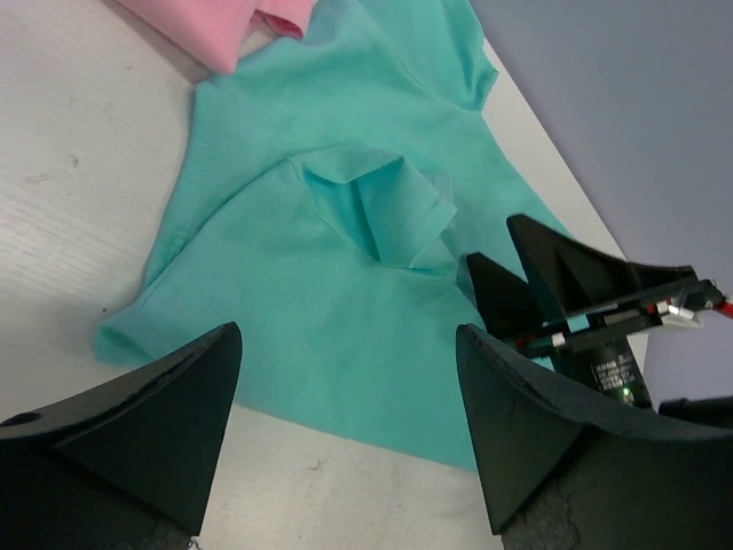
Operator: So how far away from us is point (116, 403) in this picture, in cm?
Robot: roughly 8.2 centimeters
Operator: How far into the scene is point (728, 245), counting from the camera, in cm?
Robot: roughly 59.8 centimeters
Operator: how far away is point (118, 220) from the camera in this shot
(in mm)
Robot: roughly 218 millimeters
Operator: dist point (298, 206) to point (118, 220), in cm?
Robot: roughly 10.2 centimeters
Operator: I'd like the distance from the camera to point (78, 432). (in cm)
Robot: roughly 6.7 centimeters
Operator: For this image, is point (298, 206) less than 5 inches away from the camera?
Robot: no
